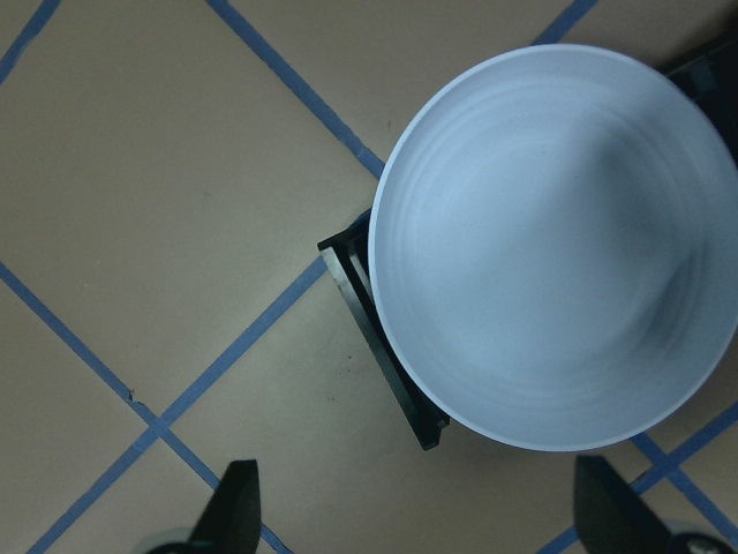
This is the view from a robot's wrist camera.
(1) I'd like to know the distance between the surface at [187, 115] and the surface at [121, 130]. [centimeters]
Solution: 4.6 cm.
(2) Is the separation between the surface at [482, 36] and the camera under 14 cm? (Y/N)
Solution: N.
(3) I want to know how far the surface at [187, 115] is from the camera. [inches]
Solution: 13.2 in.
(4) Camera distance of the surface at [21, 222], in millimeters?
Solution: 363 mm.
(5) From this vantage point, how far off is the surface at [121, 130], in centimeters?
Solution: 34.3 cm.
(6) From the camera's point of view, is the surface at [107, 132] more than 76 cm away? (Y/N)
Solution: N.
